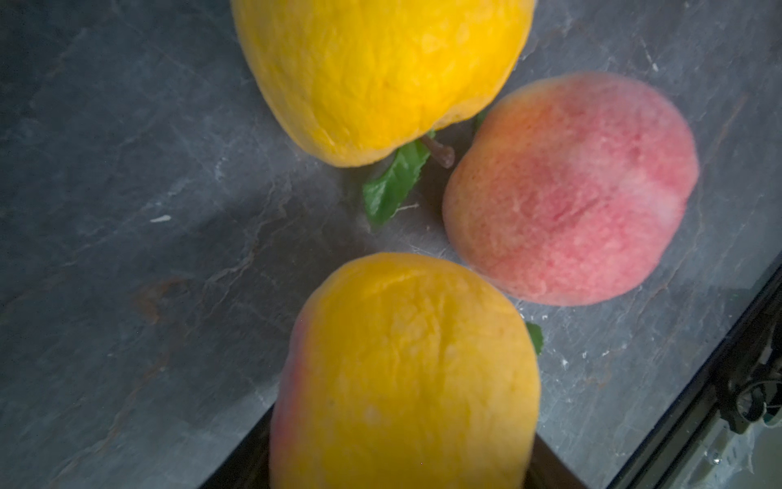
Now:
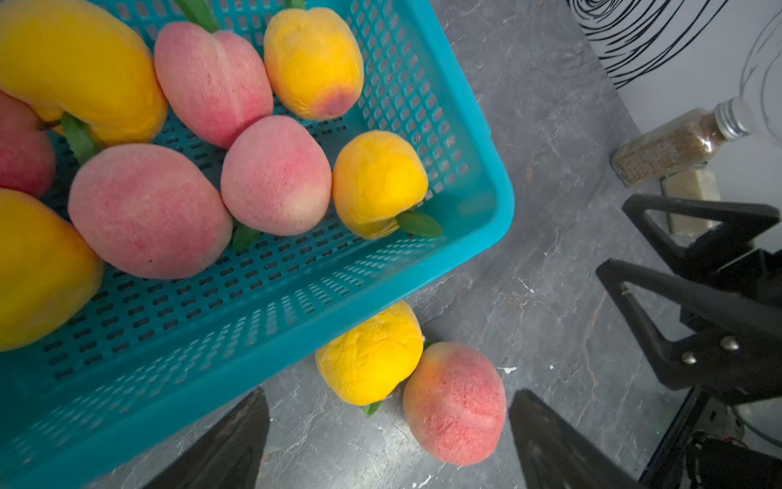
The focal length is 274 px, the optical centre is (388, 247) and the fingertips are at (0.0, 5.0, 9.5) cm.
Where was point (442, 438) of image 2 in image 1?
[565, 236]
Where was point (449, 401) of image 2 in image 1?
[593, 153]
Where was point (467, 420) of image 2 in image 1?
[632, 196]
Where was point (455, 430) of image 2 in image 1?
[605, 217]
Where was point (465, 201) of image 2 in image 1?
out of view
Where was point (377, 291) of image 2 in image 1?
out of view
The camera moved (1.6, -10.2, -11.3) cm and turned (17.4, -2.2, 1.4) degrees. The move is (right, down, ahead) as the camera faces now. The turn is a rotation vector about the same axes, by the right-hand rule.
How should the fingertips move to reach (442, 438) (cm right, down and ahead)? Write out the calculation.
Match in image 1: (565, 236)
Lens distortion: small
Corrected for the turn = (565, 236) rotated by (-17.4, 2.2, -1.4) degrees = (587, 317)
Disparity in x = 587 - 442 = 145 px
Pixels from centre = 587 - 388 = 199 px
Depth = (focal length * move right - pixels from centre * move ahead) / disparity = (274 * 1.6 - 199 * (-11.3)) / 145 = (438.4 - (-2248.7)) / 145 = 2687.1 / 145 = 18.5 cm
Right of the camera ~ 3.7 cm
Down from the camera ~ 12.1 cm
Offset = (right, down, depth) - fingertips = (3.7, 12.1, 18.5) - (0.0, 5.0, 9.5) = (3.7, 7.1, 9.0) cm
If I closed now, would that point be between the fingertips? no
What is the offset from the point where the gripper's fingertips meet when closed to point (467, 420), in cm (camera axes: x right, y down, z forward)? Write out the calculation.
Match in image 1: (632, 196)
Lens distortion: small
Corrected for the turn = (632, 196) rotated by (-17.4, 2.2, -1.4) degrees = (648, 273)
Disparity in x = 648 - 467 = 181 px
Pixels from centre = 648 - 388 = 260 px
Depth = (focal length * move right - pixels from centre * move ahead) / disparity = (274 * 1.6 - 260 * (-11.3)) / 181 = (438.4 - (-2938)) / 181 = 3376.4 / 181 = 18.7 cm
Right of the camera ~ 5.4 cm
Down from the camera ~ 11.1 cm
Offset = (right, down, depth) - fingertips = (5.4, 11.1, 18.7) - (0.0, 5.0, 9.5) = (5.4, 6.1, 9.2) cm
If I closed now, would that point be between the fingertips? no
